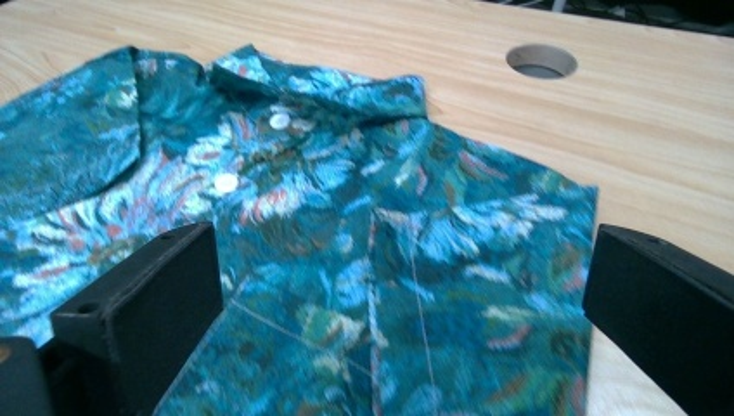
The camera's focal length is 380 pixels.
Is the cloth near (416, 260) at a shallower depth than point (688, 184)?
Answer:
Yep.
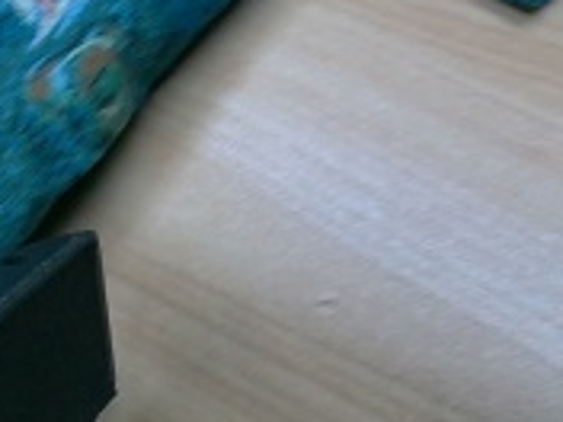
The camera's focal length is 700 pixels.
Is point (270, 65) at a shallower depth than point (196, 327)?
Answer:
Nope.
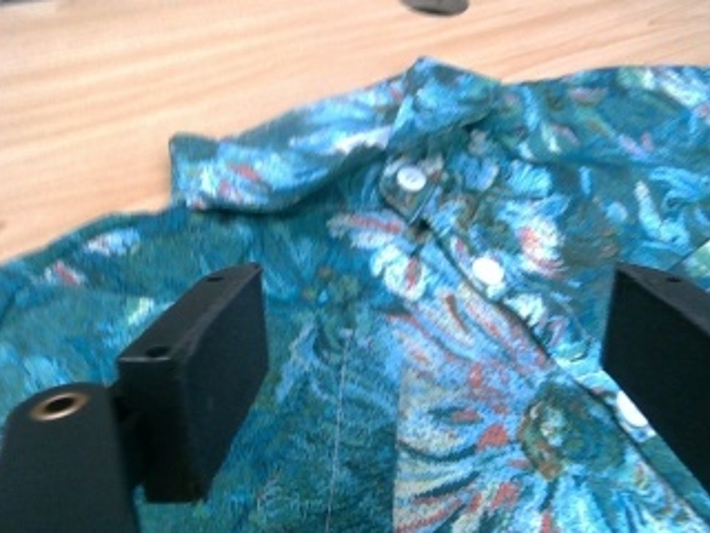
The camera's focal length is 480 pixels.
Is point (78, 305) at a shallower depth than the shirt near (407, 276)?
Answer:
Yep.
